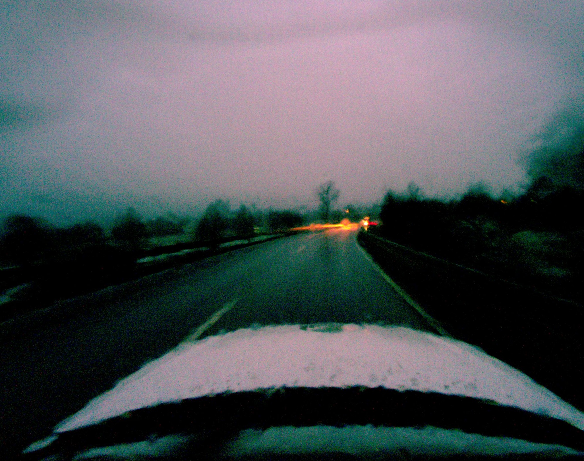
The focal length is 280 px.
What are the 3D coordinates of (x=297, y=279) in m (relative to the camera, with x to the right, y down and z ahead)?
(0.17, 1.23, 7.17)

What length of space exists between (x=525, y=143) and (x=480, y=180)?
14243mm

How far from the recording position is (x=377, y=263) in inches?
368

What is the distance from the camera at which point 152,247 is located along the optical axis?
9518 mm

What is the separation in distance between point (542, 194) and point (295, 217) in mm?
55082

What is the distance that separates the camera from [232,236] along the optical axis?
16279 millimetres

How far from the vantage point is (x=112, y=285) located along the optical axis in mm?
7073

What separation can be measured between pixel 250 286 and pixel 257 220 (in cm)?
1469

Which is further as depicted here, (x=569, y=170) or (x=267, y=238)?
(x=267, y=238)

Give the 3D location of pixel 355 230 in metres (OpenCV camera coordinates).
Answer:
(4.77, 0.02, 20.18)

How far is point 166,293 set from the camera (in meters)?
6.25

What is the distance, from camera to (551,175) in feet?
23.1

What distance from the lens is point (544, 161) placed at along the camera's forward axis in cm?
692

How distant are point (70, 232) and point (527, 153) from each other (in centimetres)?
4239

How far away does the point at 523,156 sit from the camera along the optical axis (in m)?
7.95

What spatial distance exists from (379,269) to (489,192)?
61.3 feet

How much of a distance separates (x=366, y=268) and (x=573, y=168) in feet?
46.9

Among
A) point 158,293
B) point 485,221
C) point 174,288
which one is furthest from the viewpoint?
point 485,221

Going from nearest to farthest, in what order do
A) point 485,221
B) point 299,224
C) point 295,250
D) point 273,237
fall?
point 295,250
point 485,221
point 273,237
point 299,224

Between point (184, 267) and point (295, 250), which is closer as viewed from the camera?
point (184, 267)

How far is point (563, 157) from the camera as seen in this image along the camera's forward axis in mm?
6322

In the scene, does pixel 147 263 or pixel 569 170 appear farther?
pixel 147 263

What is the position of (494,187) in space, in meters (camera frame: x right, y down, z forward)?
(16.20, -3.41, 20.50)
